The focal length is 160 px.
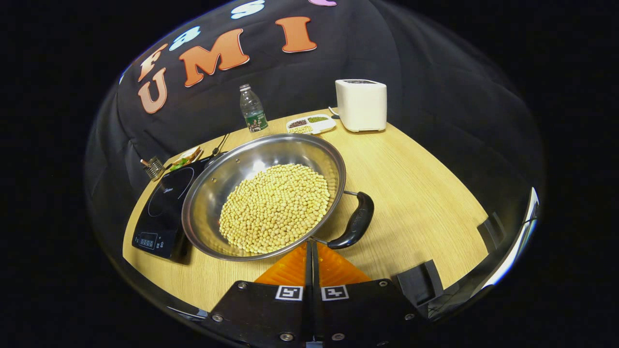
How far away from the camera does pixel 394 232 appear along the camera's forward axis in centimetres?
17.4

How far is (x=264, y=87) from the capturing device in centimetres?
58.4

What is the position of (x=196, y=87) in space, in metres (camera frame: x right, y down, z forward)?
(-0.552, -0.502, 0.464)

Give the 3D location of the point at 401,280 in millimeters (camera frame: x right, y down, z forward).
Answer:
(98, 124, 108)

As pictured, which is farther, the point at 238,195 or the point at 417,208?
the point at 238,195

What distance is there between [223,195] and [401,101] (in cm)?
89.2

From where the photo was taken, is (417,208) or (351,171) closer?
(417,208)

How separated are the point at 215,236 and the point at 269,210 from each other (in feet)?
0.330

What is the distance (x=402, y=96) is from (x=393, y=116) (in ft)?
0.505

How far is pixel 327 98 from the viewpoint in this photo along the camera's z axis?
675 millimetres

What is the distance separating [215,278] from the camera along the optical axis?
14.6 cm

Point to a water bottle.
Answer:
(252, 109)

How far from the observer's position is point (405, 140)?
334 millimetres

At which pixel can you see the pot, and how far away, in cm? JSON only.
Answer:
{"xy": [263, 195], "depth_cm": 25.7}

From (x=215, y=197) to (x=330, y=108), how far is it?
1.905 feet

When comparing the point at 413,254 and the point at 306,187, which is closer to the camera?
the point at 413,254

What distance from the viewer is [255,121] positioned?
384 millimetres

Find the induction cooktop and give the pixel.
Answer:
[164,208]

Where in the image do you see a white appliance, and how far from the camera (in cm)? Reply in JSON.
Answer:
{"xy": [361, 105], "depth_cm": 33.1}

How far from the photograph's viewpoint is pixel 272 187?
0.267m

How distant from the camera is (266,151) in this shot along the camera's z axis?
0.307 meters
